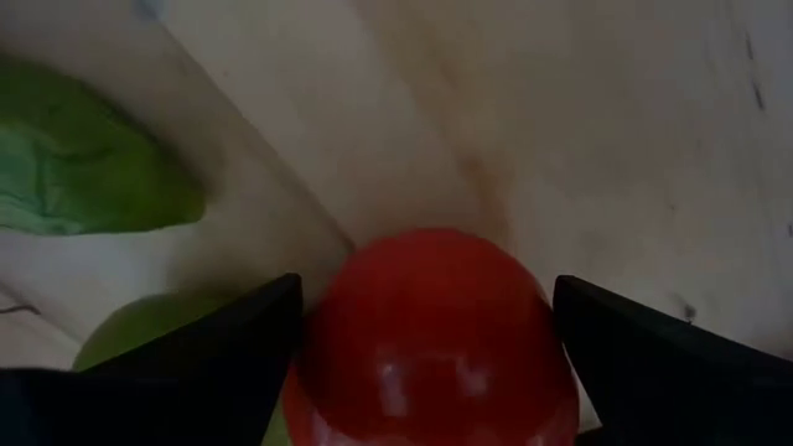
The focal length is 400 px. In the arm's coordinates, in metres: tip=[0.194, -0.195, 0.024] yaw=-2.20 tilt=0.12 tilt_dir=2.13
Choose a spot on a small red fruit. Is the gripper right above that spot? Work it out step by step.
Small red fruit: at (426, 335)
Where the gripper would land: (436, 296)
Offset right in the picture ~ -0.003 m
Offset up in the picture ~ 0.003 m
Picture right, in the arm's axes = (cos(yaw), sin(yaw)) = (cos(-2.20), sin(-2.20)) = (-0.589, -0.808)
Picture up, in the arm's axes = (-sin(yaw), cos(yaw)) = (0.808, -0.589)
Move = offset right * picture right + offset up * picture up = -0.003 * (-0.589, -0.808) + 0.003 * (0.808, -0.589) = (0.004, 0.001) m
Target = tip + move = (0.194, -0.195) + (0.004, 0.001) = (0.198, -0.194) m
Length of the move = sqrt(0.004**2 + 0.001**2) = 0.004 m
Lined up (within 0.02 m)? 0.004 < 0.02, so yes
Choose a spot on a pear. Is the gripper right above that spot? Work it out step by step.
Pear: at (136, 335)
Where the gripper would land: (436, 296)
Offset right in the picture ~ -0.094 m
Offset up in the picture ~ -0.021 m
Picture right, in the arm's axes = (cos(yaw), sin(yaw)) = (cos(-2.20), sin(-2.20)) = (-0.589, -0.808)
Picture up, in the arm's axes = (-sin(yaw), cos(yaw)) = (0.808, -0.589)
Move = offset right * picture right + offset up * picture up = -0.094 * (-0.589, -0.808) + (-0.021) * (0.808, -0.589) = (0.038, 0.088) m
Target = tip + move = (0.194, -0.195) + (0.038, 0.088) = (0.232, -0.107) m
Length of the move = sqrt(0.038**2 + 0.088**2) = 0.096 m
Lined up (within 0.02 m)? 0.096 >= 0.02, so no
